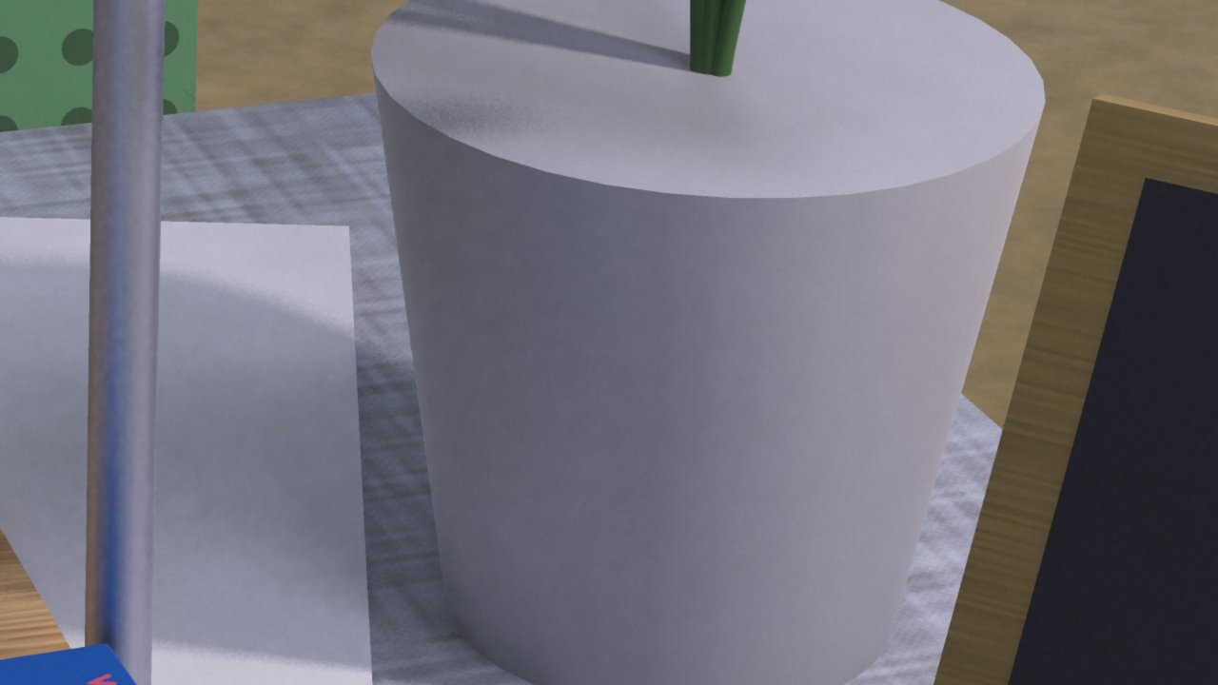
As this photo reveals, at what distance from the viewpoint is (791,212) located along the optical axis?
0.742 metres

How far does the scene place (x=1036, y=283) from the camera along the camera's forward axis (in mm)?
3094

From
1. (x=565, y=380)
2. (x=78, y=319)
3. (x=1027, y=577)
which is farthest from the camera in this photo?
(x=78, y=319)

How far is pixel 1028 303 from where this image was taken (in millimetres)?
3065

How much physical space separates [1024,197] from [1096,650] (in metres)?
2.698

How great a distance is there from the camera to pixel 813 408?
76.6 cm

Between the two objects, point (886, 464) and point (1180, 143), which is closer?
point (1180, 143)

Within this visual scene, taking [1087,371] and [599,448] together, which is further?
[599,448]

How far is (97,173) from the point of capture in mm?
718

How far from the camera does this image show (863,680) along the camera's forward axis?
812 millimetres

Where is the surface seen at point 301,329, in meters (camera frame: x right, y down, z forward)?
(-0.062, -0.003, 0.928)

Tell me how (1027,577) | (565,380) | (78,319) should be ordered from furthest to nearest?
(78,319), (565,380), (1027,577)

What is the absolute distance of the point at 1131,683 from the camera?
54.4cm

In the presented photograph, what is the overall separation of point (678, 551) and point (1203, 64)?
9.049ft

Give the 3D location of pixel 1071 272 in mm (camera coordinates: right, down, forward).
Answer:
(55, -8, 555)

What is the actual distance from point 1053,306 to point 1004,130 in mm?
220

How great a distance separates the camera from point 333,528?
2.787 feet

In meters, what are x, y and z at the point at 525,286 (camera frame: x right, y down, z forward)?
(-0.014, -0.009, 0.759)

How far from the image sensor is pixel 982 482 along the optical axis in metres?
0.887

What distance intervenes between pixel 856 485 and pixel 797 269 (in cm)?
5.0

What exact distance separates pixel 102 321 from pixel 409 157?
2.72 inches

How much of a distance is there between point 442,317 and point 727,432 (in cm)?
5.3
